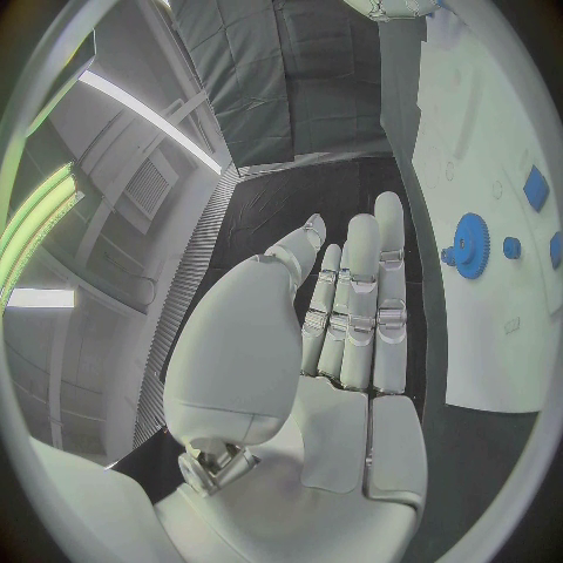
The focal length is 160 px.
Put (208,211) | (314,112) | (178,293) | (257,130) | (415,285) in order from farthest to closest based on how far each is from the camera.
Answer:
(208,211)
(178,293)
(257,130)
(314,112)
(415,285)

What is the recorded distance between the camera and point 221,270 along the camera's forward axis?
1.123 metres

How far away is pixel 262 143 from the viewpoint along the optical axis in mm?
1134

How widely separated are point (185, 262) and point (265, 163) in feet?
3.503

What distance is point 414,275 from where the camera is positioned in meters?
0.605

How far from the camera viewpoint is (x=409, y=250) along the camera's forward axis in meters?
0.646

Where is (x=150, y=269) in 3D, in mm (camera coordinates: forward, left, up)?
(1481, 1553, 124)

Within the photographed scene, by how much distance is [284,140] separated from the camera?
3.505 ft

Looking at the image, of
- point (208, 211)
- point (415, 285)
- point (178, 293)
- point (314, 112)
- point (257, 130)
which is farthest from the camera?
point (208, 211)

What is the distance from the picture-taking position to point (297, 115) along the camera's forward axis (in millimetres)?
902

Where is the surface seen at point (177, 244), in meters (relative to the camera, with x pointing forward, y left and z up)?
(1.554, 1.200, 0.342)

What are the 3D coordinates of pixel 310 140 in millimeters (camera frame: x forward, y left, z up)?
(1032, -196, 868)

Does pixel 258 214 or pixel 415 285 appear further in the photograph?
pixel 258 214

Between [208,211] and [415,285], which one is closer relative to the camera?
[415,285]

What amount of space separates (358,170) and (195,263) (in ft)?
4.751

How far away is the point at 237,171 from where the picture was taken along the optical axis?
63.63 inches

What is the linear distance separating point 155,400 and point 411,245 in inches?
77.77

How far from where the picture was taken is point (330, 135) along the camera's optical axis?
3.136 feet

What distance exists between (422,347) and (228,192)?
184.1 centimetres

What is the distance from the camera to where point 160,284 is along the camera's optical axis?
1410mm

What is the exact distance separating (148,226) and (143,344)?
116.9cm

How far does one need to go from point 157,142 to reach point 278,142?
149.9cm

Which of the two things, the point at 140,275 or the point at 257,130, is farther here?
the point at 140,275
